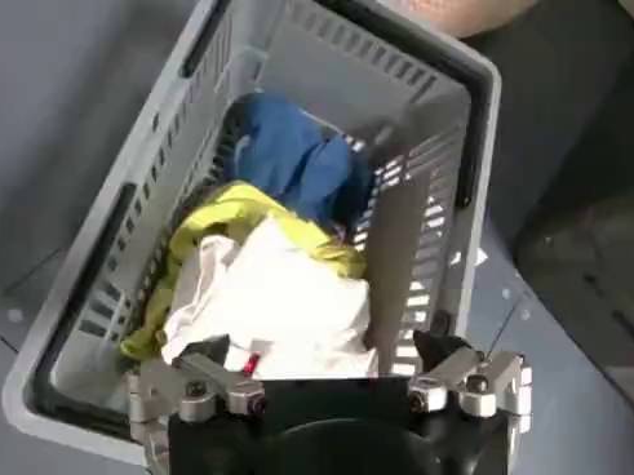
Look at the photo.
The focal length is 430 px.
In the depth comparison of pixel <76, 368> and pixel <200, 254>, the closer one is pixel <76, 368>.
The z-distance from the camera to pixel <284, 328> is 400mm.
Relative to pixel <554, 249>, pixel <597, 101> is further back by 251mm.
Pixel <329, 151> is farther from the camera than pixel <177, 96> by 171mm.
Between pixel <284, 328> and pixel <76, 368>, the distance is 174mm.
